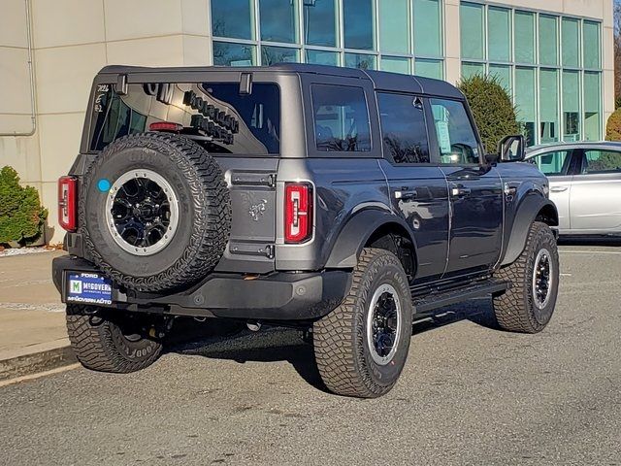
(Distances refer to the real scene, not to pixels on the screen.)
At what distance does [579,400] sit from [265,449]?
2166 mm

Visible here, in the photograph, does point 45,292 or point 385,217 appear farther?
point 45,292

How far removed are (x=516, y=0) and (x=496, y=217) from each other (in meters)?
17.2

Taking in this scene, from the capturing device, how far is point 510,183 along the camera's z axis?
8484 mm

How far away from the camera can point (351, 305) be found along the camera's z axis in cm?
617

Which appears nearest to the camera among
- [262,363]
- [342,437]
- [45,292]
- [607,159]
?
[342,437]

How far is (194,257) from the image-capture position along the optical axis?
5.74 m

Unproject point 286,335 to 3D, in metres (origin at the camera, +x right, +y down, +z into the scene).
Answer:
(-0.21, 0.89, 8.66)

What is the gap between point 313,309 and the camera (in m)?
5.93

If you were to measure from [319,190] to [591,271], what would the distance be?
25.1ft

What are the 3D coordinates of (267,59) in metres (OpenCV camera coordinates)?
(-0.73, -2.92, 16.89)

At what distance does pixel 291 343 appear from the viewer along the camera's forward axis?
830 centimetres

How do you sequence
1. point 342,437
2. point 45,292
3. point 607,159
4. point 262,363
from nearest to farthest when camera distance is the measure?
point 342,437
point 262,363
point 45,292
point 607,159

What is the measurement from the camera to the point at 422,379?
697 cm

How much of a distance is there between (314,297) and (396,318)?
0.93m

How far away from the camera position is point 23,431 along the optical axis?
19.1 feet

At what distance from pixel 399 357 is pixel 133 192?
6.77ft

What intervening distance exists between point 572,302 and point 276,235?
529cm

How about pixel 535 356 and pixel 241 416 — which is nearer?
pixel 241 416

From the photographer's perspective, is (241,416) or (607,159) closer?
(241,416)

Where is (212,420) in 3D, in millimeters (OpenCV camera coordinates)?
(-589, 1123, 5984)

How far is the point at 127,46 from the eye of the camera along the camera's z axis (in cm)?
1573

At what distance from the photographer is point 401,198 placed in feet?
22.4
